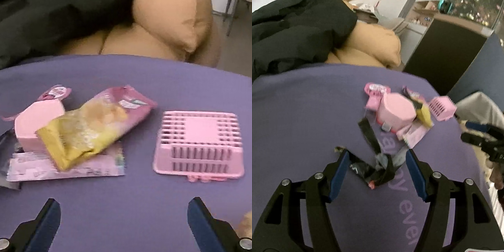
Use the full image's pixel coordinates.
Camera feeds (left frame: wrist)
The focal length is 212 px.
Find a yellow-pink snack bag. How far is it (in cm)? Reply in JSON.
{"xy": [96, 123], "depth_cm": 20.9}
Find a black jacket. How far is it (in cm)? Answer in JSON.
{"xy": [55, 3], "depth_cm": 36.9}
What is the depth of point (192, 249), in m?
0.143
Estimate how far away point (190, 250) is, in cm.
14.3
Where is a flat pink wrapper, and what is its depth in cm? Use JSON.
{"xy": [71, 173], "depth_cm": 18.8}
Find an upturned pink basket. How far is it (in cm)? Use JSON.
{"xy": [199, 143], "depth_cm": 16.5}
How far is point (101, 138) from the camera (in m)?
0.197
